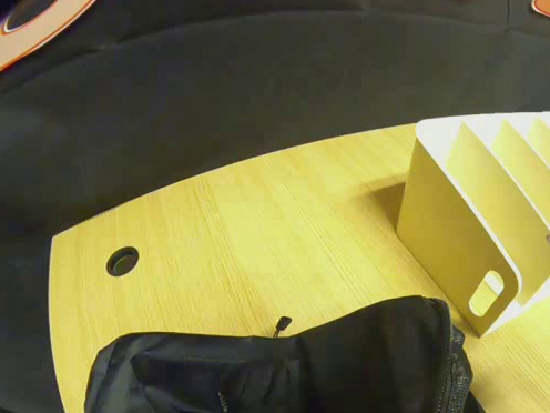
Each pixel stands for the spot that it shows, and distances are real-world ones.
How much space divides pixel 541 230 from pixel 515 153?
0.571 feet

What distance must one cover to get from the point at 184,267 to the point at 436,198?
0.36 meters

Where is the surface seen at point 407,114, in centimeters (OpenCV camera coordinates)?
(27.3, -24.3, 73.8)

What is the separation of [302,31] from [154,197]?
40.2cm

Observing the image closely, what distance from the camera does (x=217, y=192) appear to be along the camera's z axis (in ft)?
2.09

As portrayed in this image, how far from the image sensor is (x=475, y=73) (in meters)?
0.64

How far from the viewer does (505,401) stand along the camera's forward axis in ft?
0.93

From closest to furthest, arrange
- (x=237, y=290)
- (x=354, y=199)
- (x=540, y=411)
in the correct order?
1. (x=540, y=411)
2. (x=237, y=290)
3. (x=354, y=199)

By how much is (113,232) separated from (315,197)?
36.9 cm

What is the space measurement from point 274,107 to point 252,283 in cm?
34.8

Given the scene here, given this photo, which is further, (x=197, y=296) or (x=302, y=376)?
(x=197, y=296)

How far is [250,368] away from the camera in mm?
315

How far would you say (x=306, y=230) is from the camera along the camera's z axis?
1.772ft

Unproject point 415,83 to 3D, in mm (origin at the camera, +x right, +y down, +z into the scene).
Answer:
(257, -301, 661)

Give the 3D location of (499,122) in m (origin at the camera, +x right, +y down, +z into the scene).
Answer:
(0.318, -0.165, 0.452)

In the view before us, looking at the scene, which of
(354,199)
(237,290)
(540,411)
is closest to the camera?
(540,411)

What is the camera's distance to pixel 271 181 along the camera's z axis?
2.124 feet

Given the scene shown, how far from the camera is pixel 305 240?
1.719ft

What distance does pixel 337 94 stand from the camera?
64.0cm

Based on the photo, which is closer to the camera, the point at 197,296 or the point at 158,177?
the point at 197,296

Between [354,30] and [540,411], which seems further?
[354,30]

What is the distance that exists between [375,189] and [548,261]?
1.087 feet

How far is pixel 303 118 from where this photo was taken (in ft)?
2.19
